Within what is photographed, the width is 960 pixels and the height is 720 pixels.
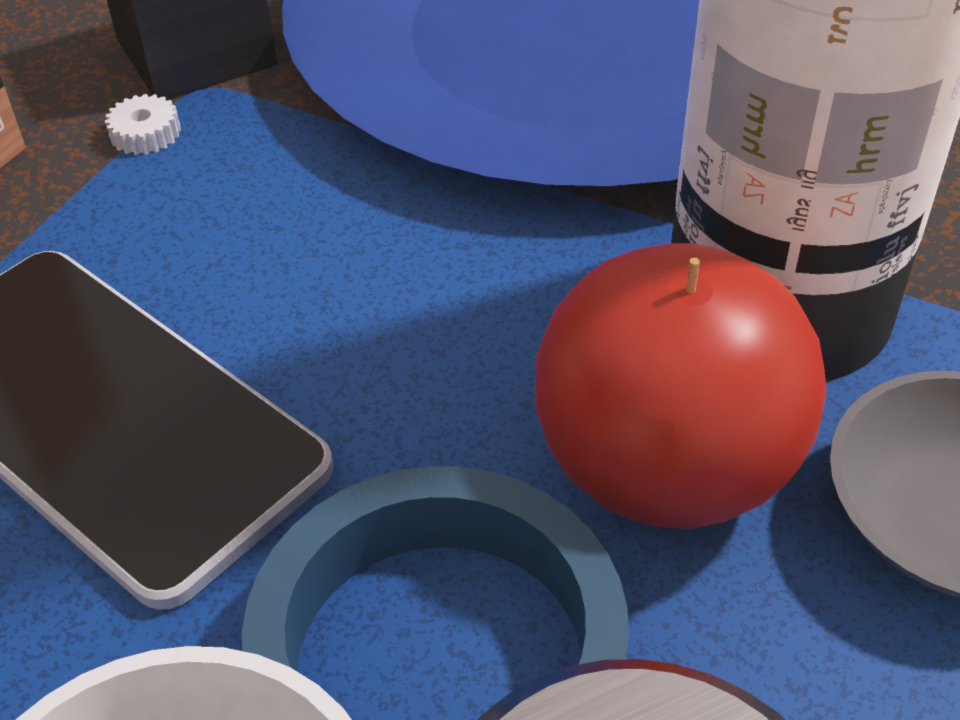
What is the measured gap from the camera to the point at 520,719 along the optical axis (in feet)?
0.650

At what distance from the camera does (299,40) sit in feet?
1.670

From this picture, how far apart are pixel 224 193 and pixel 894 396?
0.249 m

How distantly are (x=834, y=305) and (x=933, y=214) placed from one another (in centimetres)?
10.5

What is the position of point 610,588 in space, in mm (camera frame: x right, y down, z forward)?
(33, 59, 328)

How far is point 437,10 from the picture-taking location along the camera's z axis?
54.8 centimetres

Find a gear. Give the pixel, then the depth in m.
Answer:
[143, 124], 0.490 m

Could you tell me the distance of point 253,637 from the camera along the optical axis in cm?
32.0

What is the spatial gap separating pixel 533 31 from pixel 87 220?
19.9cm

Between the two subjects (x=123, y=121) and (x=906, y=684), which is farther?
(x=123, y=121)

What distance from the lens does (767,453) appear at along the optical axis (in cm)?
32.7

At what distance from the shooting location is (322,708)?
0.215 meters

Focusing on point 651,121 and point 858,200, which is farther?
point 651,121

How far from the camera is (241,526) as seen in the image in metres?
0.363

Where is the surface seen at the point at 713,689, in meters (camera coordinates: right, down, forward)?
(0.037, 0.052, 0.201)

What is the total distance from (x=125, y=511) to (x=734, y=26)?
8.46 inches

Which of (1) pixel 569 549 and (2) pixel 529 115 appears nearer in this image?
(1) pixel 569 549

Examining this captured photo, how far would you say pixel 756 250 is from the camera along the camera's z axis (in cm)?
37.0
